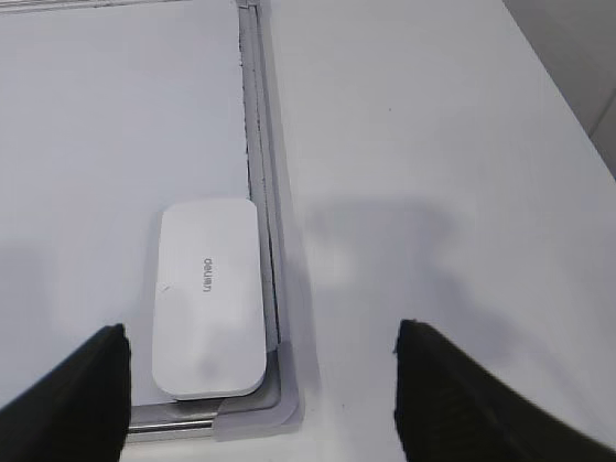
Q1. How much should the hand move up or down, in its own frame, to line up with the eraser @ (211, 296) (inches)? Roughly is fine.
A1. 3 in down.

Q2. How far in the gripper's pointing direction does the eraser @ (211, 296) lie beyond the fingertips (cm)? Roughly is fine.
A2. About 17 cm.

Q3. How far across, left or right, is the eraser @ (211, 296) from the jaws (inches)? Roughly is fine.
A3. 1 in to the left.

